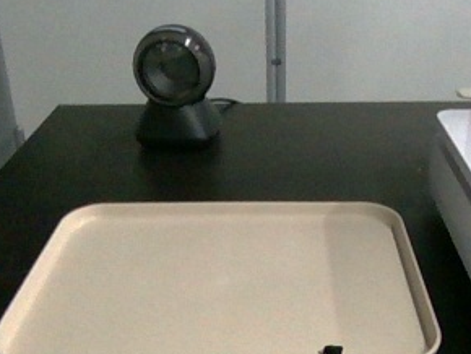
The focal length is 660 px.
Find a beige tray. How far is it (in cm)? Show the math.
Position in the image: (138, 288)
Opposite edges: (21, 287), (423, 287)
Size in the image = 423 − 21 = 402 px
Physical size ≈ 29.8 cm
Depth = focal length × physical size ÷ size in the image = 660 × 29.8 ÷ 402 = 48.9 cm
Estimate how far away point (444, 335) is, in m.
0.446
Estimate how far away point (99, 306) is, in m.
0.484
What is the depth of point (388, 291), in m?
0.490
